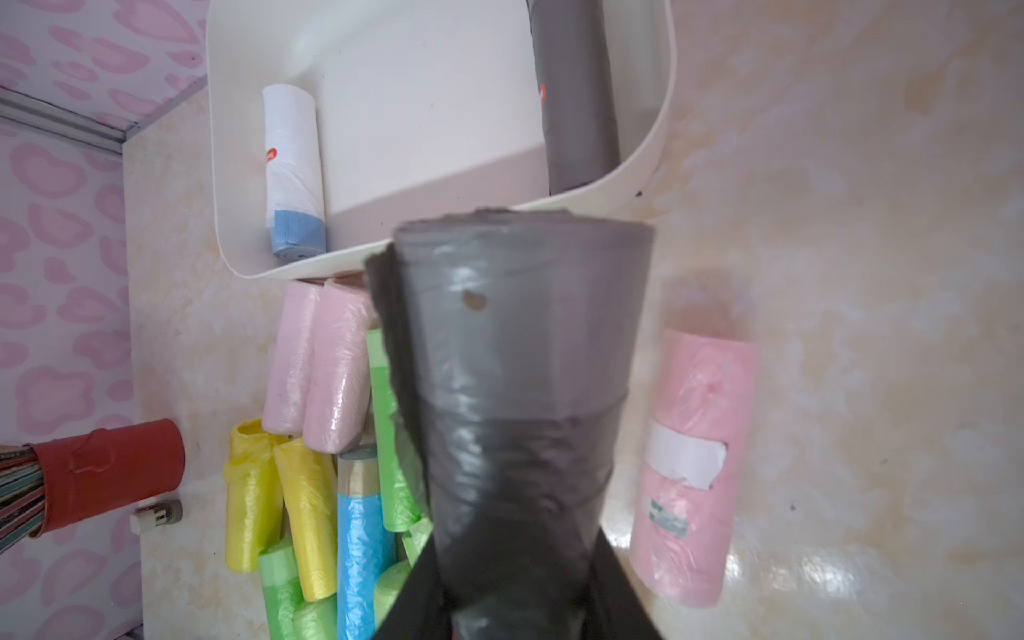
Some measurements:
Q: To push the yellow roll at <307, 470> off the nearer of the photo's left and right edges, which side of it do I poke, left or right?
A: Right.
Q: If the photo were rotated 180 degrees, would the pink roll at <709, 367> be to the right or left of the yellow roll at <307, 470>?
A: Left.
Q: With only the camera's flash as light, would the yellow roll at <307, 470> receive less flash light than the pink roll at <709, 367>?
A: Yes.
